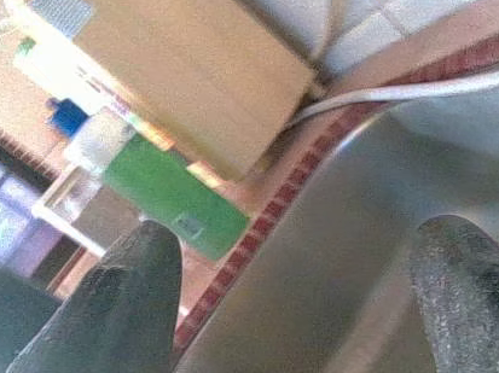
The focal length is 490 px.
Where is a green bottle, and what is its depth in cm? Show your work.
Pixel: (108, 146)
Opposite edges: (140, 209), (177, 158)
Size in pixels = √((177 - 140)² + (209 - 158)²) = 63 px
Real size ≈ 5.8 cm
Depth = focal length · real size / size in pixels = 490 · 5.8 / 63 = 45.1 cm
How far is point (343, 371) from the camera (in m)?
0.425
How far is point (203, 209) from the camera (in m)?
0.451
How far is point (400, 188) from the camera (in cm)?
41.5
